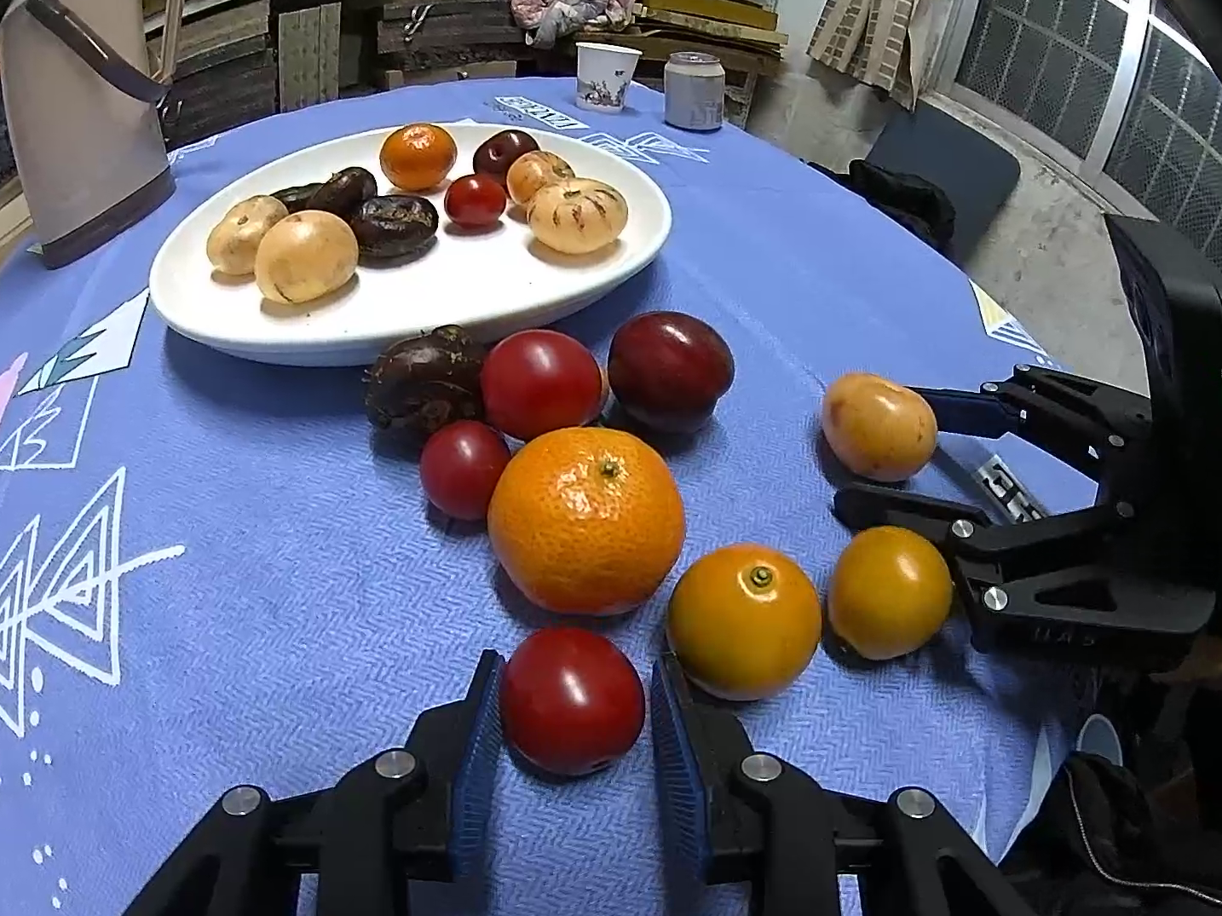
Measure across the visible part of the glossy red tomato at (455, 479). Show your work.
True span ≈ 2.6 cm
Endpoints: (442, 511), (480, 421)
Span in pixels = √((480 − 442)² + (511 − 421)²) = 98 px
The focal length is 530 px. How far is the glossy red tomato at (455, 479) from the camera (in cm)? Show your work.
Distance = focal length × true span ÷ span in pixels = 530 × 2.6 ÷ 98 = 14.1 cm
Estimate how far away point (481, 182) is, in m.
0.21
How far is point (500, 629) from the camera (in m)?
0.13
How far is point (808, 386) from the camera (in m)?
0.20
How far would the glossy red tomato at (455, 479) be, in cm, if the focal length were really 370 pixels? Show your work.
Distance = focal length × true span ÷ span in pixels = 370 × 2.6 ÷ 98 = 9.8 cm
